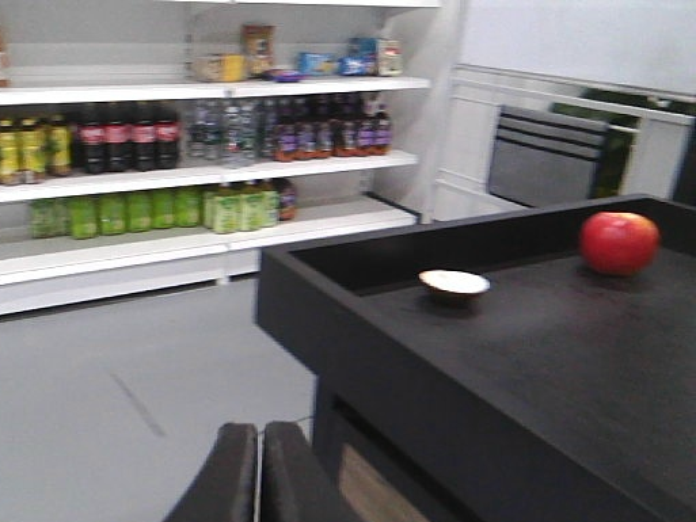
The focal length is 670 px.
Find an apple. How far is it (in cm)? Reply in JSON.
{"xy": [619, 243], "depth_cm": 89.9}
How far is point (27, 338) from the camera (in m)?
2.202
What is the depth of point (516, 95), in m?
2.346
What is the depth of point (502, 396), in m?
0.518
